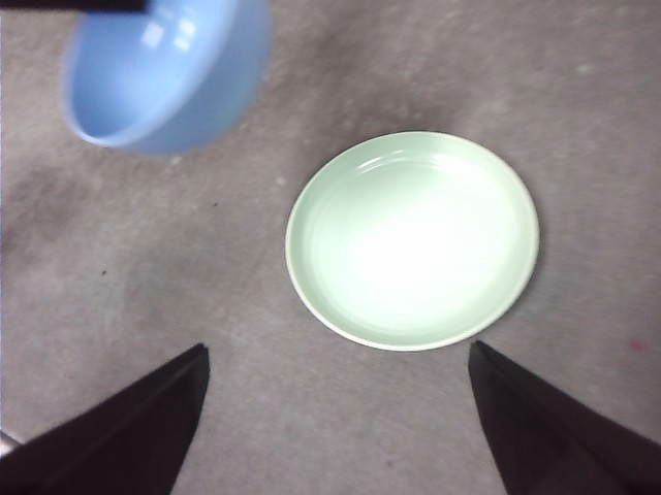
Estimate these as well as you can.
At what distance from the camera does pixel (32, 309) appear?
Approximately 442mm.
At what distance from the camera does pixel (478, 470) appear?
Approximately 314mm.
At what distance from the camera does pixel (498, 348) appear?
Approximately 347mm.
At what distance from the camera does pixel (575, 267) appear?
Approximately 363mm.
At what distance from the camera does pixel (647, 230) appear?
Approximately 365mm.
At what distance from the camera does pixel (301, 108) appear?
Approximately 496mm.
